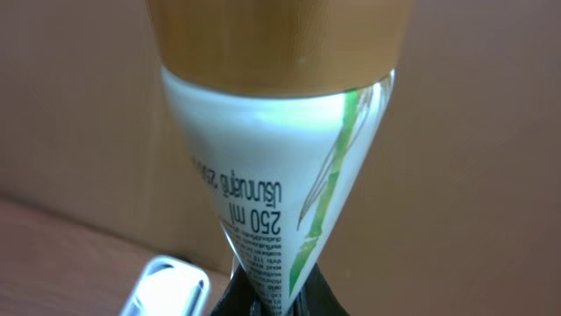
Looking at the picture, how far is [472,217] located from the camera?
13.74 inches

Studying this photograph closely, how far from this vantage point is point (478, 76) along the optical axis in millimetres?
257

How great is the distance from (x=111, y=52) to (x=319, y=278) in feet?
1.059

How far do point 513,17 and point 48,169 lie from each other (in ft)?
1.910

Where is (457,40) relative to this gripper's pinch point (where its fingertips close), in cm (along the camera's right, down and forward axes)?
(15.6, -13.6, 15.1)

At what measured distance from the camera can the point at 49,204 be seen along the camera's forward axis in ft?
1.551

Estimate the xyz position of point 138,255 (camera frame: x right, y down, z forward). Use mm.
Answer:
(-232, 164, 468)

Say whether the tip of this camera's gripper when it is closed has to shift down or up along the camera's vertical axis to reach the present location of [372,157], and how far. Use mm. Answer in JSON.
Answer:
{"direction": "up", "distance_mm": 34}

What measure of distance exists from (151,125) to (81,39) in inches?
4.32

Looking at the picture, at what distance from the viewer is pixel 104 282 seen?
0.425 metres

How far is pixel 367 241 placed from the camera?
0.401 m

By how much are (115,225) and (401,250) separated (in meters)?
0.453

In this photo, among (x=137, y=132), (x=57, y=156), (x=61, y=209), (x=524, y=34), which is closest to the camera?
(x=524, y=34)

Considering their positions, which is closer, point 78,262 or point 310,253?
point 310,253

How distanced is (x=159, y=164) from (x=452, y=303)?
495mm

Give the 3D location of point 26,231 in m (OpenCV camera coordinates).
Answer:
(-0.394, 0.117, 0.441)

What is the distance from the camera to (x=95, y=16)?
27.5 centimetres

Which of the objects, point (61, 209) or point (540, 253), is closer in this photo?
point (540, 253)

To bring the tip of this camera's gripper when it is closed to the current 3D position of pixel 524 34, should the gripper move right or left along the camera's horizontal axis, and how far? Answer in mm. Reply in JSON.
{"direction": "right", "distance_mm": 203}

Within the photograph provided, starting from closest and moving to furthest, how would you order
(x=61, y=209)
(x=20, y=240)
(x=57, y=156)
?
(x=57, y=156)
(x=20, y=240)
(x=61, y=209)

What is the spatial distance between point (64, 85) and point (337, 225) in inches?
15.04

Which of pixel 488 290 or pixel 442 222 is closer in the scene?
pixel 442 222

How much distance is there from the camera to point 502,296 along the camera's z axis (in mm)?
420

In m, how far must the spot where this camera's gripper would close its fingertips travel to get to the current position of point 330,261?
0.375

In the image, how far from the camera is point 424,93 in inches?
10.83

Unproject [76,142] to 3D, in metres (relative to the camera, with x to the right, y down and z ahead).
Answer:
(-0.271, -0.019, 0.380)

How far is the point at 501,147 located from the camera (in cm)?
29.1
